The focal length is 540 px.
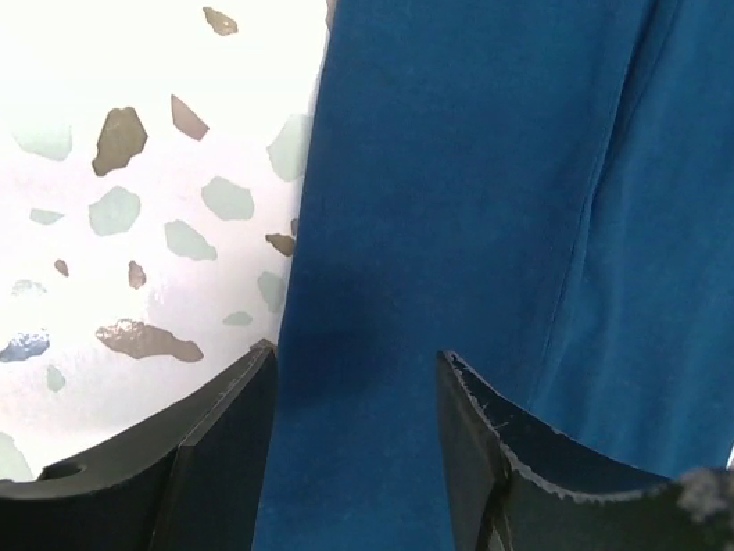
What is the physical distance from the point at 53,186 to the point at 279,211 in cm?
6.2

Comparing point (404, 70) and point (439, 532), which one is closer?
point (404, 70)

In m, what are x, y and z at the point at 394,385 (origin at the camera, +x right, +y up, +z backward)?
(0.010, -0.037, -0.185)

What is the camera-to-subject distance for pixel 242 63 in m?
0.154

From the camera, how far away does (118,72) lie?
147 mm

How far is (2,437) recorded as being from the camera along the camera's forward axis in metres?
0.165

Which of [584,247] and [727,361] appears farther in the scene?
[727,361]

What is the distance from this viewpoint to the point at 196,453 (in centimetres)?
8.2

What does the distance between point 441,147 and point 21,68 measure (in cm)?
11.7

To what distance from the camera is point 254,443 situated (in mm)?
120

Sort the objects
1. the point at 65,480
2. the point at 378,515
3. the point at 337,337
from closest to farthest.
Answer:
1. the point at 65,480
2. the point at 337,337
3. the point at 378,515

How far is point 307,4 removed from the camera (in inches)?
6.04

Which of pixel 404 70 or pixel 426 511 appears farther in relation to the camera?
pixel 426 511

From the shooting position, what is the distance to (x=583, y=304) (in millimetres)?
193

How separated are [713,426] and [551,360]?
92mm

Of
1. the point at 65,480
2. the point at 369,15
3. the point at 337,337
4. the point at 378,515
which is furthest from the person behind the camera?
the point at 378,515

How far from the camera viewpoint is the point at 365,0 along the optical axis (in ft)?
0.496

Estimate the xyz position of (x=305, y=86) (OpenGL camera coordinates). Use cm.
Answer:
(-1.8, 5.6, -15.9)

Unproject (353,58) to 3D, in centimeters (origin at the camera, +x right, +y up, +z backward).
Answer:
(-0.4, 6.2, -15.4)

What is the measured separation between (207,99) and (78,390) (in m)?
0.096

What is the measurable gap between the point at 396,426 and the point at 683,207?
131 millimetres

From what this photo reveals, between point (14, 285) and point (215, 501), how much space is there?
0.104 metres

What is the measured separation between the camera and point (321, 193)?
0.159 meters
